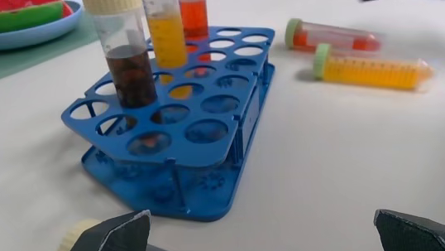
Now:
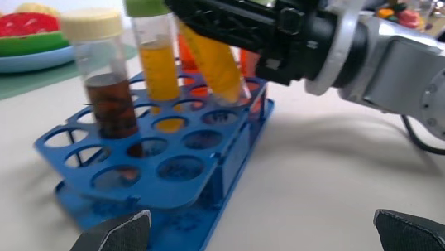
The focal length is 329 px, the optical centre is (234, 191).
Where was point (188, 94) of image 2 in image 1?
[195, 61]
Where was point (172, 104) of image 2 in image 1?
[182, 71]
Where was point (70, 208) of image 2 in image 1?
[99, 177]
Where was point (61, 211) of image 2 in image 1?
[91, 180]
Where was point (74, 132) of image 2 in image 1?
[93, 105]
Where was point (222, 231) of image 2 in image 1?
[244, 187]
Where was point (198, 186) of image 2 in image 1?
[226, 146]
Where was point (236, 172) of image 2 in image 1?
[251, 133]
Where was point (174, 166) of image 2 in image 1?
[198, 130]
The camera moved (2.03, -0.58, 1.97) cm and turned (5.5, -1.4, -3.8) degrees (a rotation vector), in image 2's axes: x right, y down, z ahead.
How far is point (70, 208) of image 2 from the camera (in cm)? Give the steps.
Match in image 1: (99, 177)
Lens distortion: small
Without the rotation = (99, 177) rotated by (-5.5, 1.4, 3.8) degrees = (109, 200)
Shift in x = 109 - 70 = 39 px
Pixels from centre = 109 - 234 = -125 px
Depth = (focal length * move right - pixels from centre * move ahead) / shift = (329 * 2.03 - (-125) * 1.97) / 39 = (667.87 - (-246.25)) / 39 = 914.12 / 39 = 23.4 cm
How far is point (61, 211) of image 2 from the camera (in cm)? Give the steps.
Match in image 1: (91, 180)
Lens distortion: small
Without the rotation = (91, 180) rotated by (-5.5, 1.4, 3.8) degrees = (100, 202)
Shift in x = 100 - 61 = 39 px
Pixels from centre = 100 - 234 = -134 px
Depth = (focal length * move right - pixels from centre * move ahead) / shift = (329 * 2.03 - (-134) * 1.97) / 39 = (667.87 - (-263.98)) / 39 = 931.85 / 39 = 23.9 cm
